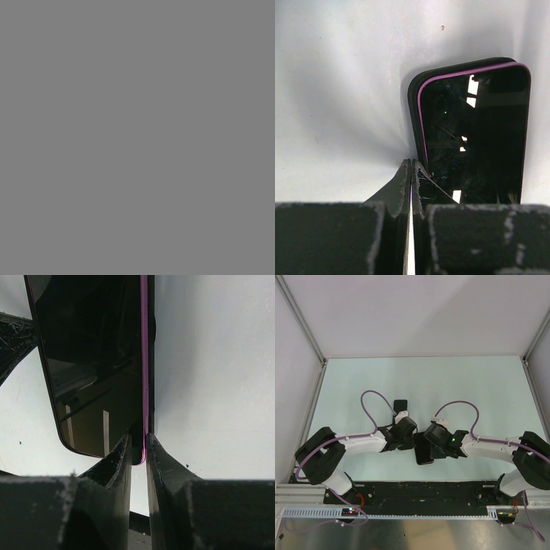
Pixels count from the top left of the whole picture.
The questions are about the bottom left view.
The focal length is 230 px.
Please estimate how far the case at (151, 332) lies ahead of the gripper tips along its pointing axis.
About 36mm.
